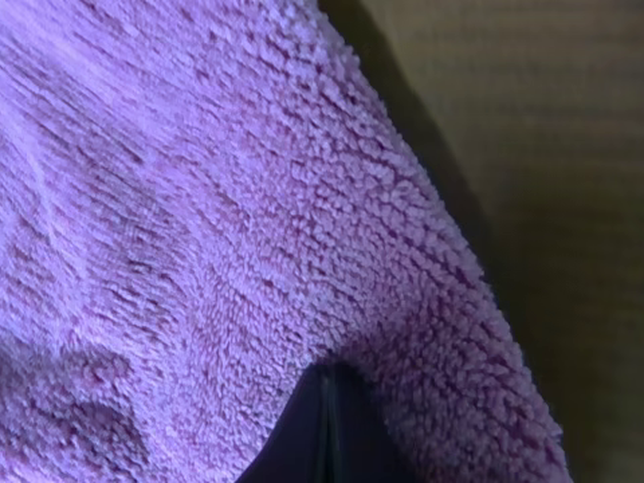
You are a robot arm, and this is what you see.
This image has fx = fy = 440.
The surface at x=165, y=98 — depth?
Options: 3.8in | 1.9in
3.8in
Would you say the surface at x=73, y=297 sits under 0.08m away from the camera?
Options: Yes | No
No
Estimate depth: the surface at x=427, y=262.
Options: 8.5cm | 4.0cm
8.5cm
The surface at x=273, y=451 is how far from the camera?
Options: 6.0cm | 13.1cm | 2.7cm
6.0cm
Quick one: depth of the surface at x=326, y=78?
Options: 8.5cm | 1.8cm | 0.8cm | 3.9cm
8.5cm
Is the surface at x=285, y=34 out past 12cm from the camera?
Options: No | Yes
No
